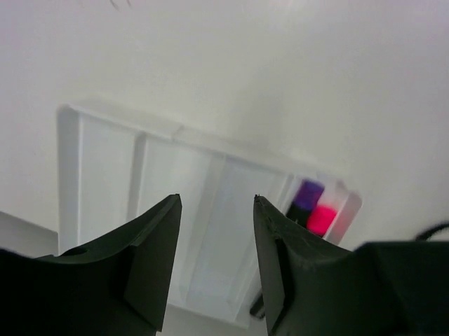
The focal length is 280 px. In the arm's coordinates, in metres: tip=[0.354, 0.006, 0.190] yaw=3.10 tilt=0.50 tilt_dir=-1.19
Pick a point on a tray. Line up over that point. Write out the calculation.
Tray: pixel (105, 168)
Spot straight below the gripper: (254, 119)
Gap right in the picture ≈ -0.196 m
Gap up in the picture ≈ -0.073 m
Picture right, in the arm's axes = (cos(yaw), sin(yaw)) = (cos(3.10), sin(3.10)) = (-0.999, 0.042)
Picture up, in the arm's axes = (-sin(yaw), cos(yaw)) = (-0.042, -0.999)
Move = gap right * picture right + gap up * picture up = -0.196 * (-0.999, 0.042) + (-0.073) * (-0.042, -0.999) = (0.199, 0.065) m
Target = tip + move = (0.354, 0.006) + (0.199, 0.065) = (0.553, 0.071) m
Length of the move = sqrt(0.199^2 + 0.065^2) = 0.209 m
Lined up to begin with (within 0.02 m)? 0.209 >= 0.02, so no
